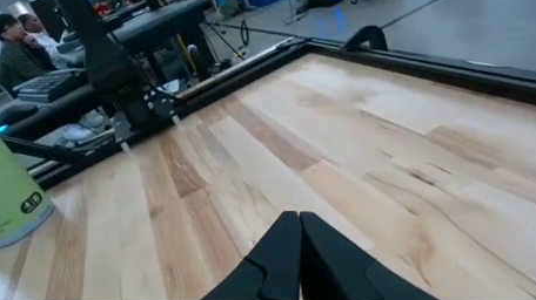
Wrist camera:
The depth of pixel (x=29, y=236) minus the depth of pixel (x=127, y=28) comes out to -706 mm.
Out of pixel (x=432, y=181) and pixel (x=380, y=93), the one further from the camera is pixel (x=380, y=93).
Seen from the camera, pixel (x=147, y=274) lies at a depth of 381 mm.
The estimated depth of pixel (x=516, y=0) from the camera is 2967 mm.
